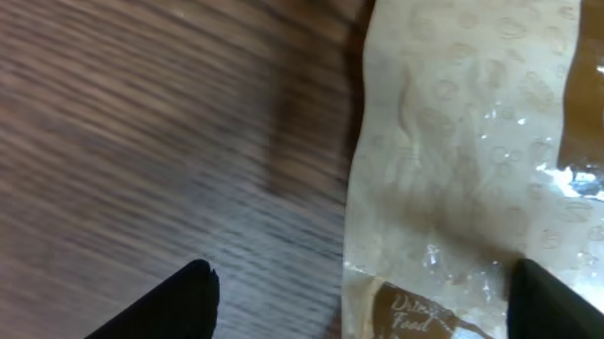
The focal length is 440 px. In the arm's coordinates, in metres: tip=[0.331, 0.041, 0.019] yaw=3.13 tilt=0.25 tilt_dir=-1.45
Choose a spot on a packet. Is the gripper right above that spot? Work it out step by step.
Packet: pixel (571, 148)
Where the gripper would land: (354, 248)
Gap right in the picture ≈ 0.045 m
Gap up in the picture ≈ 0.032 m
Picture right, in the arm's axes = (cos(yaw), sin(yaw)) = (cos(3.13), sin(3.13)) = (-1.000, 0.012)
Picture up, in the arm's axes = (-sin(yaw), cos(yaw)) = (-0.012, -1.000)
Move = gap right * picture right + gap up * picture up = 0.045 * (-1.000, 0.012) + 0.032 * (-0.012, -1.000) = (-0.045, -0.031) m
Target = tip + move = (0.331, 0.041) + (-0.045, -0.031) = (0.286, 0.010) m
Distance to move = sqrt((-0.045)^2 + (-0.031)^2) = 0.055 m
Lined up (within 0.02 m)? 0.055 >= 0.02, so no
